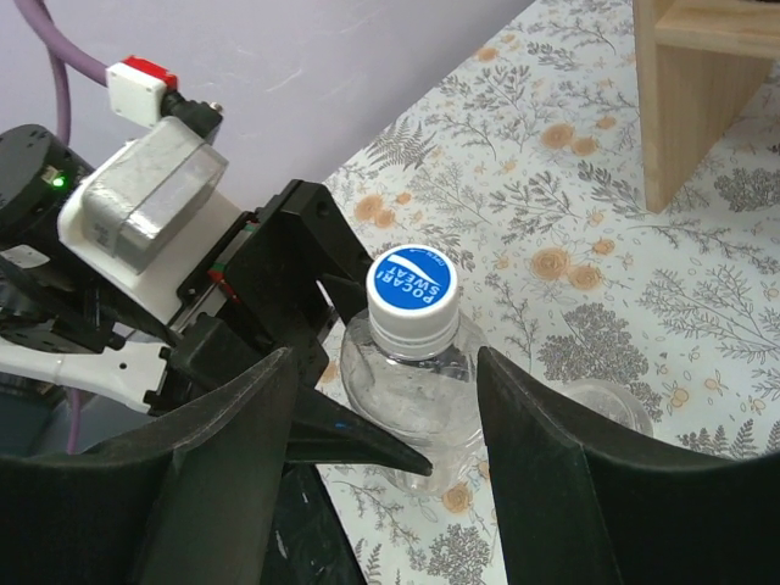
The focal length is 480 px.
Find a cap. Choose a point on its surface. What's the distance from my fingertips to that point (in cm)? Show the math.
Where the fingertips would meet: pixel (386, 359), depth ≈ 14.9 cm
Cap: pixel (412, 279), depth ≈ 15.1 cm
Ahead = object depth − fingertip depth = 15.1 − 14.9 = 0.2 cm
Right of the fingertips ≈ 0.8 cm
Down from the fingertips ≈ -2.5 cm
Distance = √(ahead² + right² + down²) = √(0.2² + 0.8² + (-2.5)²) = 2.6 cm
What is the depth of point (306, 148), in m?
0.747
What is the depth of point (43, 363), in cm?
43.2
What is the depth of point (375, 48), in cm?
70.0
